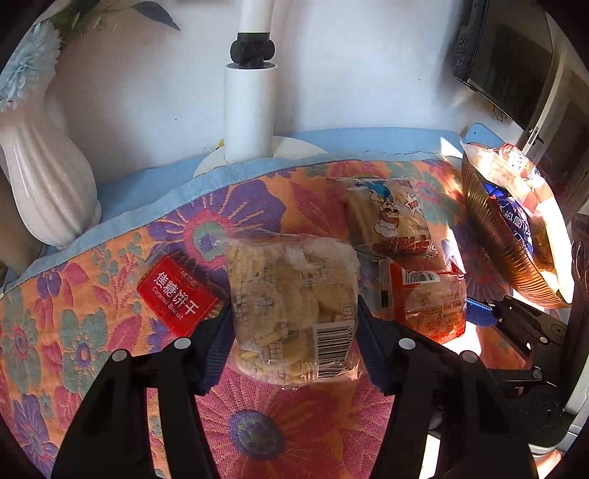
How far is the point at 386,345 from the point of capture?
2.95 inches

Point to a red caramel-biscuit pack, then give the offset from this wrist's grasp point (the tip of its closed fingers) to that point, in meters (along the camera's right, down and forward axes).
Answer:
(176,296), offset (-0.074, -0.001, -0.004)

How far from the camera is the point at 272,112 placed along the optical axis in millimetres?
182

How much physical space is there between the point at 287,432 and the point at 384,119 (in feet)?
1.52

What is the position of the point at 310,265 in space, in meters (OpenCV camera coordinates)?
(0.008, 0.011, 0.108)

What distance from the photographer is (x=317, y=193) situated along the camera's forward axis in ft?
0.60

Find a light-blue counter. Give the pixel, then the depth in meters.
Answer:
(140, 191), 0.205 meters

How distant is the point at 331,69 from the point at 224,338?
32.2cm

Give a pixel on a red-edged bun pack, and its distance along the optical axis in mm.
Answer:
(427, 299), 121 mm

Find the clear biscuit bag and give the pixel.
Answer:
[291,306]

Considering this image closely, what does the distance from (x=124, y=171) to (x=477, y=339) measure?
1.388 ft

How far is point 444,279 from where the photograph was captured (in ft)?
0.42

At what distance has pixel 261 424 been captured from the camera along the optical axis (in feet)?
0.33

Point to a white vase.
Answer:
[43, 180]

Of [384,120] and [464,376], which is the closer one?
[464,376]

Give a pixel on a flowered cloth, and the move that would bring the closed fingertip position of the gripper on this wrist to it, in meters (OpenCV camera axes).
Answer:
(294, 416), offset (0.000, 0.068, -0.024)

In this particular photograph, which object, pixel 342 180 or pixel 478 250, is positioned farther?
pixel 478 250

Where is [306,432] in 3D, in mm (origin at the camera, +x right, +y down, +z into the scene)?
(7, 113, 101)

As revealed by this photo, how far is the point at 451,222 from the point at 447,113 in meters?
0.41

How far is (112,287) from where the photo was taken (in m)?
0.13

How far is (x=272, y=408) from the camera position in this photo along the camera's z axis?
10.8cm

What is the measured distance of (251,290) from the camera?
4.09 inches

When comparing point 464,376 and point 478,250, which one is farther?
point 478,250
